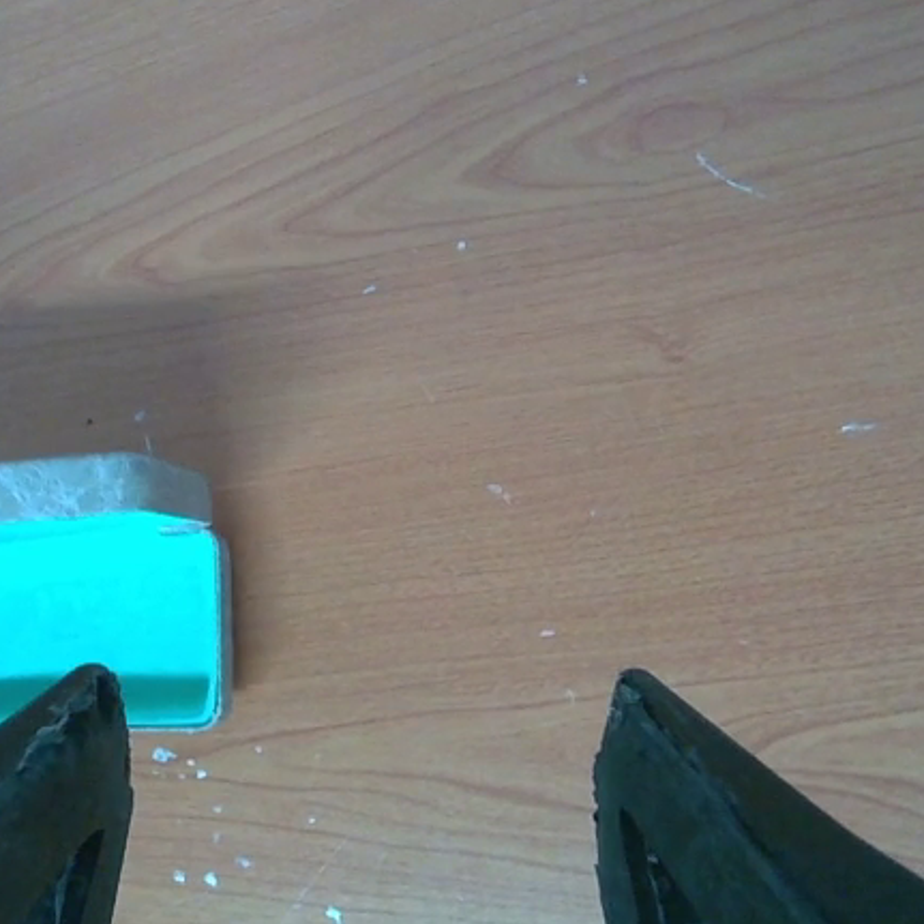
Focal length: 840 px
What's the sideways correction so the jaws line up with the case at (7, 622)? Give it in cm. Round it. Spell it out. Left thirteen centimetres.
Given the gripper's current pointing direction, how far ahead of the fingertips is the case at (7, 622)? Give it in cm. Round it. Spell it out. Sixteen centimetres.
